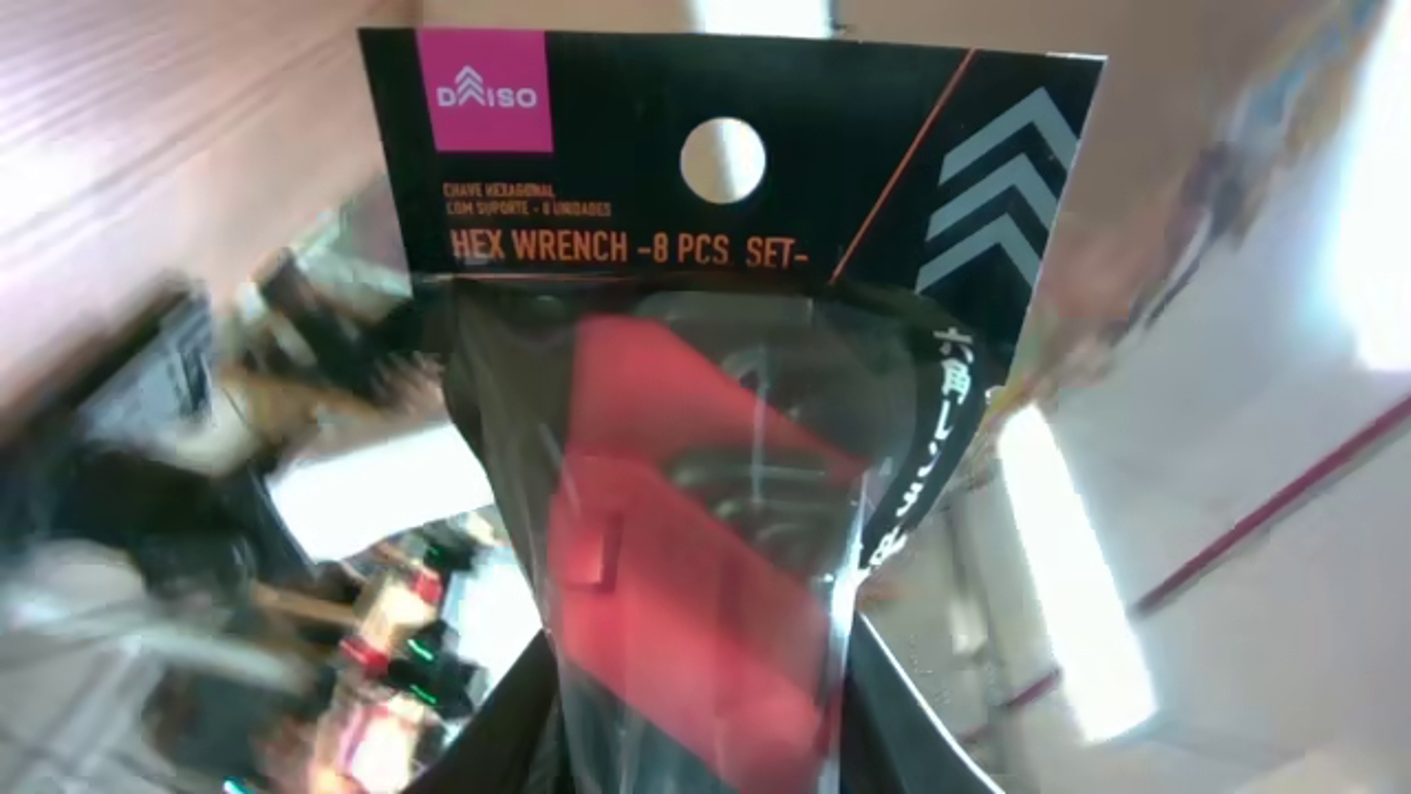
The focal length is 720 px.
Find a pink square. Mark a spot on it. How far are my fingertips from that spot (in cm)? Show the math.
Where the fingertips would meet: pixel (699, 652), depth ~ 9.5 cm
Pink square: pixel (481, 65), depth ~ 7.9 cm
Ahead = object depth - fingertip depth = 7.9 - 9.5 = -1.6 cm
Right of the fingertips ~ -2.4 cm
Down from the fingertips ~ -7.1 cm
Straight-line distance = sqrt(ahead**2 + right**2 + down**2) = sqrt((-1.6)**2 + (-2.4)**2 + (-7.1)**2) = 7.7 cm
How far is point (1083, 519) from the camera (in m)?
2.675
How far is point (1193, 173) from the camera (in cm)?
215.4
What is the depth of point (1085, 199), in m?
0.775
